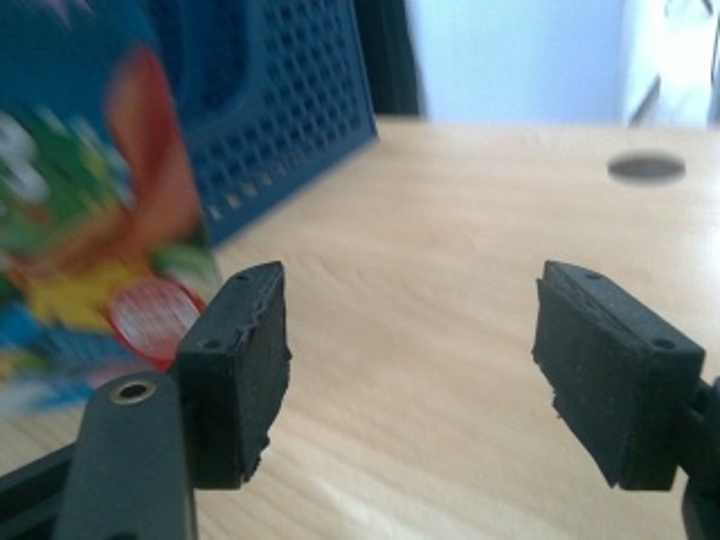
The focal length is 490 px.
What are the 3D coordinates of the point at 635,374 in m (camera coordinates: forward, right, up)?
(0.067, 0.038, -0.015)

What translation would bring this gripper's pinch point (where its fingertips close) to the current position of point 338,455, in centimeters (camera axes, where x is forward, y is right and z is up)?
(9.1, -2.0, -7.1)

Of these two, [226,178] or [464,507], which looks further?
[226,178]

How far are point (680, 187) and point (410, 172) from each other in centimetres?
20.4

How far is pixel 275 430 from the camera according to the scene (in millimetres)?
221

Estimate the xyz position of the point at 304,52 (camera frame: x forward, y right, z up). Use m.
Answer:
(0.417, -0.047, 0.185)

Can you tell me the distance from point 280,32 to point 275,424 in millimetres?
312

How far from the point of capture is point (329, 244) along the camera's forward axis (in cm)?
35.1

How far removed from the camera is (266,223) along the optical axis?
400 millimetres

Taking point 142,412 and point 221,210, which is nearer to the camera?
point 142,412

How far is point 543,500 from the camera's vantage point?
16.9cm

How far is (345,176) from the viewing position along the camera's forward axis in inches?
17.78

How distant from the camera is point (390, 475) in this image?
0.624 feet

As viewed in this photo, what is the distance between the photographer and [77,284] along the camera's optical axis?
0.742 feet

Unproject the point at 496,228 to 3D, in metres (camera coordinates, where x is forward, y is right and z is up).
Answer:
(0.324, 0.091, 0.028)

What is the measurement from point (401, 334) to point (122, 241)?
14.1 centimetres

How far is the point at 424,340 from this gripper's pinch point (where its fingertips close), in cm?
14.1

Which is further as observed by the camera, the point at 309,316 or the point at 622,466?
the point at 309,316

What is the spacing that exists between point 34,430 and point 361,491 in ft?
0.588

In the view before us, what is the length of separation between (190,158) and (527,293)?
0.246 meters

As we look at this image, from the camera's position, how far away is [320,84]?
43.7 centimetres

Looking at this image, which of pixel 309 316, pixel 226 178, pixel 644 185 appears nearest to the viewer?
pixel 309 316

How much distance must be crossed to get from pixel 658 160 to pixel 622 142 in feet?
0.152

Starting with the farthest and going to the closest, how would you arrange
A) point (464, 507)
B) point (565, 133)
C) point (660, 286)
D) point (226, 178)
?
point (565, 133), point (226, 178), point (660, 286), point (464, 507)

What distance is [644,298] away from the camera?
24.0cm

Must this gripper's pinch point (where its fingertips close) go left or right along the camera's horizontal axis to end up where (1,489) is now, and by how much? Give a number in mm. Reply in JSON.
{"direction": "left", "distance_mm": 55}

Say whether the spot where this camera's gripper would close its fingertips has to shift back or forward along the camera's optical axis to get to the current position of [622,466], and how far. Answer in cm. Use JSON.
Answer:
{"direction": "back", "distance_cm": 4.1}
